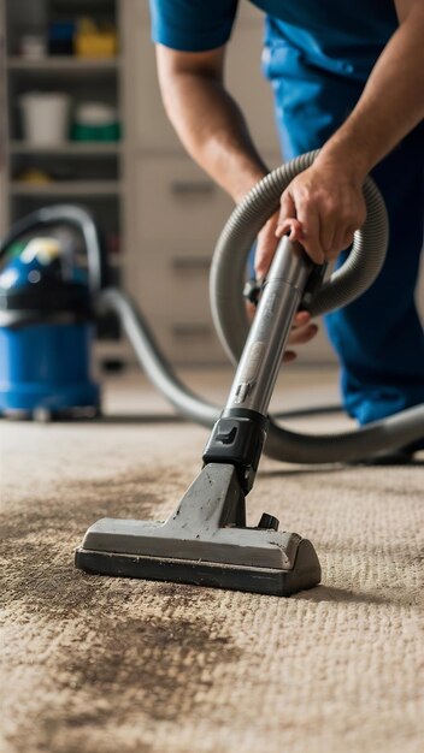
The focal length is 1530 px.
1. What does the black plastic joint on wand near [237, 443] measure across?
About 7 cm
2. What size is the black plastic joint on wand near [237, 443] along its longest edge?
About 10 cm
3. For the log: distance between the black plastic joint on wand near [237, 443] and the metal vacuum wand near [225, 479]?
About 5 cm
